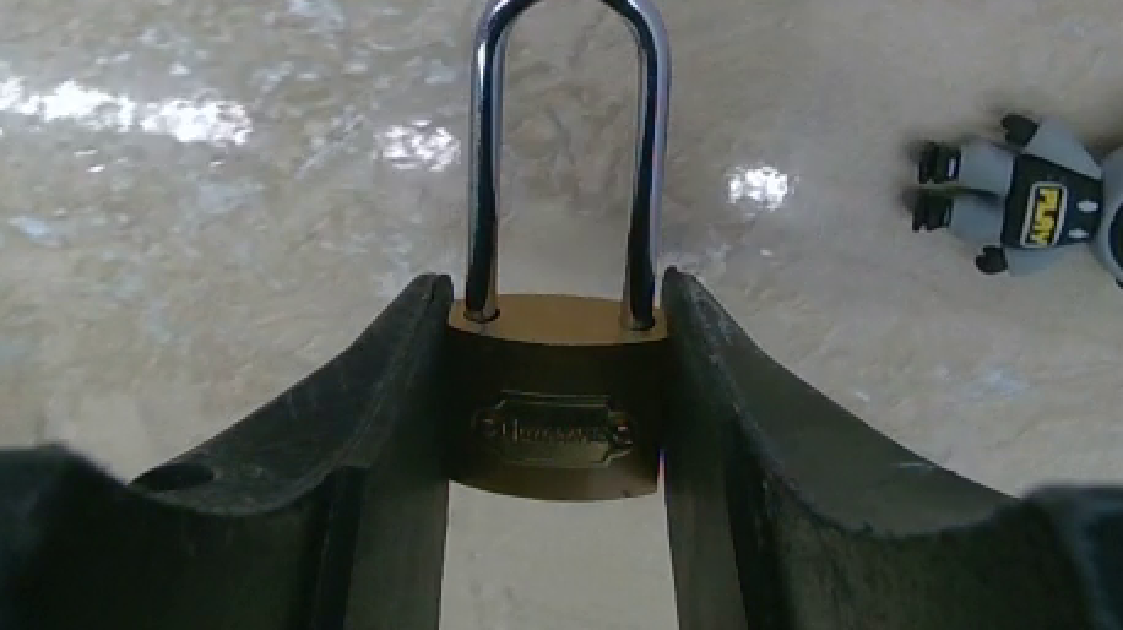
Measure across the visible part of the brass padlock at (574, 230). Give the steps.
Physical size ≈ 2.6 cm
Edge pixels: (468, 229), (657, 231)
Apparent size = √((657 − 468)² + (231 − 229)²) = 189 px
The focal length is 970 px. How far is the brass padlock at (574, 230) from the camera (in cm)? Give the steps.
Depth = focal length × physical size / apparent size = 970 × 2.6 / 189 = 13.3 cm
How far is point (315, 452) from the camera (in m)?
0.08
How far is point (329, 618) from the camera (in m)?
0.07
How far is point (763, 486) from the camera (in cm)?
7.2
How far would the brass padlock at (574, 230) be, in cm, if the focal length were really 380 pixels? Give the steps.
Depth = focal length × physical size / apparent size = 380 × 2.6 / 189 = 5.2 cm
